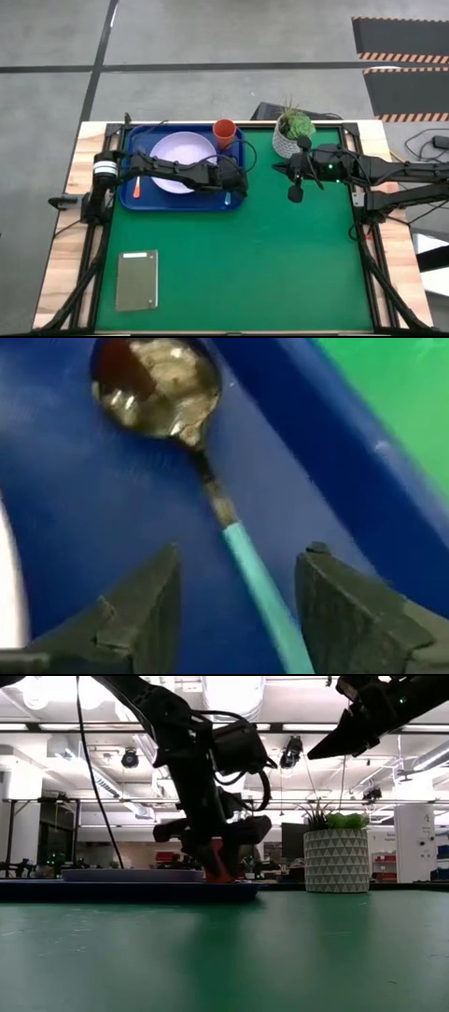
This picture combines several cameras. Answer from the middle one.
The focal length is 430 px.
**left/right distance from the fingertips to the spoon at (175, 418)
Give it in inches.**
0.7 in to the left.

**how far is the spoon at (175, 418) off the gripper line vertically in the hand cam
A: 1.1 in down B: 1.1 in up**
B

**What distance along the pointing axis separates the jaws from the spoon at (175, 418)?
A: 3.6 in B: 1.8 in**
B

